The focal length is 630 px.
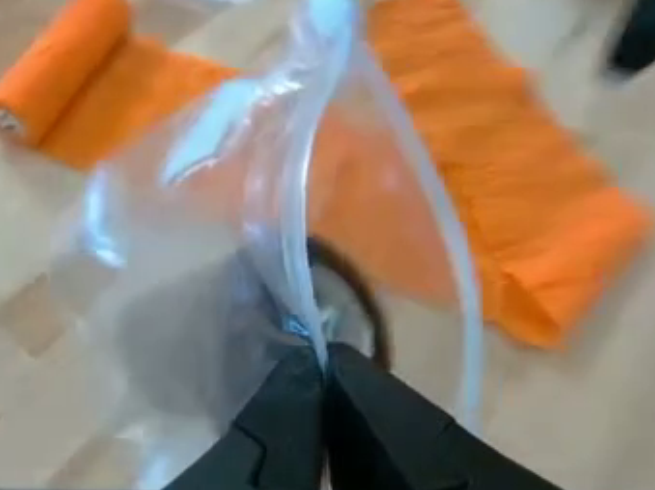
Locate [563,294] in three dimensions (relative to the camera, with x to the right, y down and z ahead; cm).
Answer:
(11.8, 2.5, 33.2)

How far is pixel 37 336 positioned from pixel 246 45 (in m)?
0.22

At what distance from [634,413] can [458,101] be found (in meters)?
0.20

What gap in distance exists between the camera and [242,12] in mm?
406

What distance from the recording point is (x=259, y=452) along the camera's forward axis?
0.216ft

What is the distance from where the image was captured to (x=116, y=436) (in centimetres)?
26.5

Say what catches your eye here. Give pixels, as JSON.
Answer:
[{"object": "clear bag", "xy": [308, 309]}]

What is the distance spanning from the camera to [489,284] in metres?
0.34

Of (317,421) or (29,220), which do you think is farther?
(29,220)

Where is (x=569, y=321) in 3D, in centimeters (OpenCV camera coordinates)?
(12.0, 3.9, 32.8)

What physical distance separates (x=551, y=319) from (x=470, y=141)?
0.389 feet

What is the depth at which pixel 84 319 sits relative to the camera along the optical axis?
28.7cm

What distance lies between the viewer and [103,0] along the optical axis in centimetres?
34.7

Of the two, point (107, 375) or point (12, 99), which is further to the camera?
point (12, 99)

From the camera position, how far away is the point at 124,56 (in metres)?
0.37

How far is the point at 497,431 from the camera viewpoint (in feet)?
0.99

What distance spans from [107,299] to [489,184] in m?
0.22

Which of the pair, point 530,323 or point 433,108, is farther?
point 433,108
